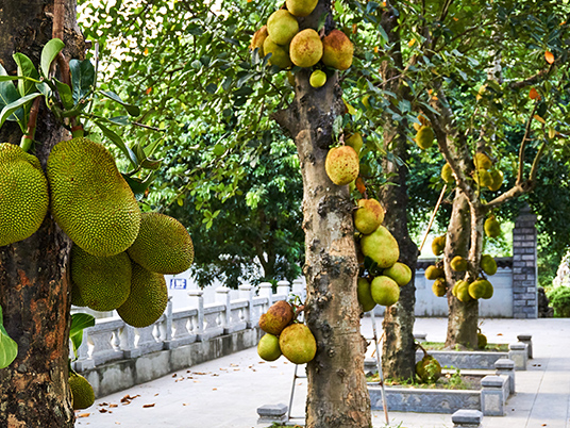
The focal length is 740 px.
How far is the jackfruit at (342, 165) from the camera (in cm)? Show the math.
Opposite edges: (341, 145), (341, 185)
Real size ≈ 27.4 cm
Apparent size = 185 - 145 = 40 px
Depth = focal length * real size / apparent size = 740 * 27.4 / 40 = 506.9 cm
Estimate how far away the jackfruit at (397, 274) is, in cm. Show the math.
Opposite edges: (385, 269), (406, 284)
Real size ≈ 18.6 cm
Apparent size = sqrt((406 - 385)^2 + (284 - 269)^2) = 26 px
Depth = focal length * real size / apparent size = 740 * 18.6 / 26 = 529.4 cm
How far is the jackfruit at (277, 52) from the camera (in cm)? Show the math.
Opposite edges: (262, 47), (292, 63)
Real size ≈ 22.5 cm
Apparent size = sqrt((292 - 262)^2 + (63 - 47)^2) = 34 px
Depth = focal length * real size / apparent size = 740 * 22.5 / 34 = 489.7 cm
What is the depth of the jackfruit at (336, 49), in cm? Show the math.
Opposite edges: (337, 29), (338, 69)
Real size ≈ 26.7 cm
Apparent size = sqrt((338 - 337)^2 + (69 - 29)^2) = 40 px
Depth = focal length * real size / apparent size = 740 * 26.7 / 40 = 493.9 cm
